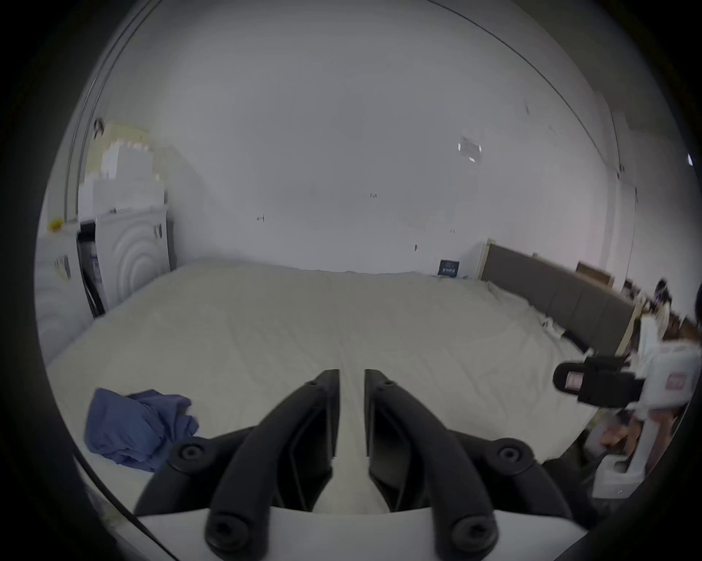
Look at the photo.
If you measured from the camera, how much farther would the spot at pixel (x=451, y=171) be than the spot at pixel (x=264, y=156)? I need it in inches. 8.1
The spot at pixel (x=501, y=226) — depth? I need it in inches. 54.2
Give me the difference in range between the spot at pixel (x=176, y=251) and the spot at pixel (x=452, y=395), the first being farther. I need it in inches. 25.4
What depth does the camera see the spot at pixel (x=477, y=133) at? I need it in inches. 42.9
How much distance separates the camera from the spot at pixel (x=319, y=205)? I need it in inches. 44.7
